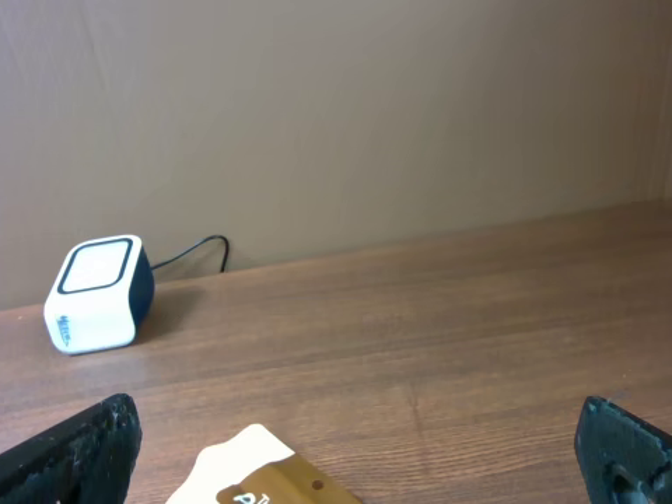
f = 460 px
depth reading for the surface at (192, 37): 53.7 cm
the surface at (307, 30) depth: 54.0 cm
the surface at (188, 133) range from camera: 58.0 cm
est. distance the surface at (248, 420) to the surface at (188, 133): 37.3 cm
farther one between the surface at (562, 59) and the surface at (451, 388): the surface at (562, 59)
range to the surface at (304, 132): 58.7 cm
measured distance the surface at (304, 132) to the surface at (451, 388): 37.1 cm
